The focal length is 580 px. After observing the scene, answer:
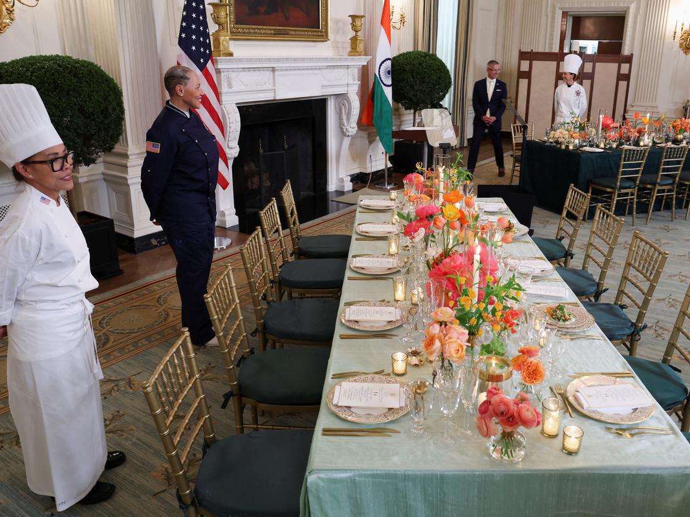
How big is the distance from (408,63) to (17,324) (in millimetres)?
7022

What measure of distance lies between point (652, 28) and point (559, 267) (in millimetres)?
9051

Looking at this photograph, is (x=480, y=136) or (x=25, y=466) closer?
(x=25, y=466)

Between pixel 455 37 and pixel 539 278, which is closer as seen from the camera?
pixel 539 278

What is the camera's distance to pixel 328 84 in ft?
23.8

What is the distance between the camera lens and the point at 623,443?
5.66ft

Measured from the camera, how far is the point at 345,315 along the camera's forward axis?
2.55 m

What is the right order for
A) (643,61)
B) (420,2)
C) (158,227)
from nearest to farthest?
(158,227) → (420,2) → (643,61)

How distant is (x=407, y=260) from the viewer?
9.30 feet

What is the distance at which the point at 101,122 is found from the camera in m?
4.51

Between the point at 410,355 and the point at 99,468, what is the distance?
1.44m

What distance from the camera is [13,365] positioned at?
7.19 feet

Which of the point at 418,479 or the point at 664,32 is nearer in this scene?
the point at 418,479

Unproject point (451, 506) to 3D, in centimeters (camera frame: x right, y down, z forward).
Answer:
(30, 71, 166)

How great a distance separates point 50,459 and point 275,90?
16.2 ft

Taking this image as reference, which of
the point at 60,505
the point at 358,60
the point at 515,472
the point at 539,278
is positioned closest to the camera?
the point at 515,472

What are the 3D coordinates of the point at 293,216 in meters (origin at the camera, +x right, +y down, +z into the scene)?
(-0.38, -0.31, 4.29)

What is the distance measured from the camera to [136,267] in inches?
205

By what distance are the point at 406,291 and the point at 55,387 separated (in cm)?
149

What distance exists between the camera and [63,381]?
2.23 meters

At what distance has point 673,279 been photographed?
4.99 meters

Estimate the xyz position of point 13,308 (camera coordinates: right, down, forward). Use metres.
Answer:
(-1.19, 0.18, 2.11)

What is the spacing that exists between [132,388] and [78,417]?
107 cm
